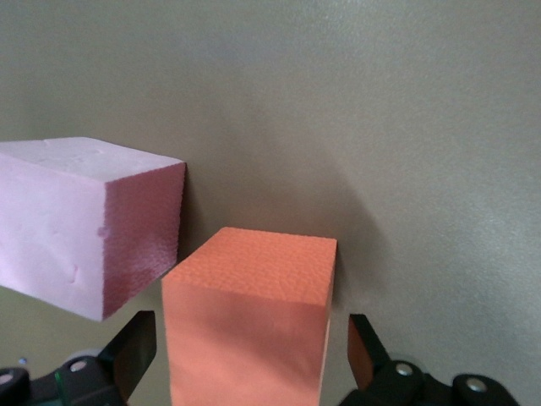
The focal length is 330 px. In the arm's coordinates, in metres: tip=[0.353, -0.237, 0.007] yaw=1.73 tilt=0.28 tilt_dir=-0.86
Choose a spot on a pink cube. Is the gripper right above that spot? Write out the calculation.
Pink cube: at (84, 229)
Where the gripper would land: (252, 330)
Error right in the picture ≈ -0.049 m
Error up in the picture ≈ 0.063 m
Picture right, in the arm's axes = (cos(yaw), sin(yaw)) = (cos(1.73), sin(1.73)) = (-0.159, 0.987)
Picture up, in the arm's axes = (-sin(yaw), cos(yaw)) = (-0.987, -0.159)
Move = error right × picture right + error up × picture up = -0.049 × (-0.159, 0.987) + 0.063 × (-0.987, -0.159) = (-0.054, -0.058) m
Goal = tip + move = (0.353, -0.237) + (-0.054, -0.058) = (0.299, -0.295) m
Length of the move = √((-0.054)² + (-0.058)²) = 0.079 m
Lined up (within 0.02 m)? 0.079 ≥ 0.02, so no
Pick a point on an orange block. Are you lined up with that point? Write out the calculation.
Orange block: at (250, 326)
Where the gripper would land: (252, 330)
Error right in the picture ≈ 0.013 m
Error up in the picture ≈ 0.032 m
Picture right, in the arm's axes = (cos(yaw), sin(yaw)) = (cos(1.73), sin(1.73)) = (-0.159, 0.987)
Picture up, in the arm's axes = (-sin(yaw), cos(yaw)) = (-0.987, -0.159)
Move = error right × picture right + error up × picture up = 0.013 × (-0.159, 0.987) + 0.032 × (-0.987, -0.159) = (-0.034, 0.008) m
Goal = tip + move = (0.353, -0.237) + (-0.034, 0.008) = (0.319, -0.229) m
Length of the move = √((-0.034)² + 0.008²) = 0.035 m
Lined up (within 0.02 m)? 0.035 ≥ 0.02, so no
